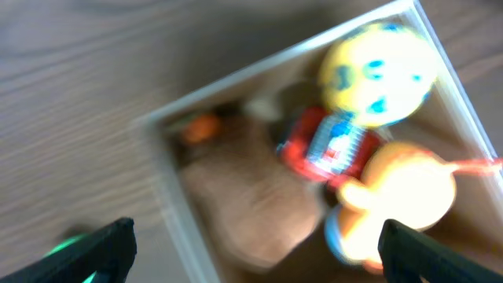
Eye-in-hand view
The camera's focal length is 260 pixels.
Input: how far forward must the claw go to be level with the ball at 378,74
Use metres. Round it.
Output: About 0.08 m.
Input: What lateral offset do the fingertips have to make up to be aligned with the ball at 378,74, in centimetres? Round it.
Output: Roughly 7 cm to the right for the ball at 378,74.
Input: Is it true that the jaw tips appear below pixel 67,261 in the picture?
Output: No.
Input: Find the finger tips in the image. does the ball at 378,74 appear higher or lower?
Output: The ball at 378,74 is higher in the image.
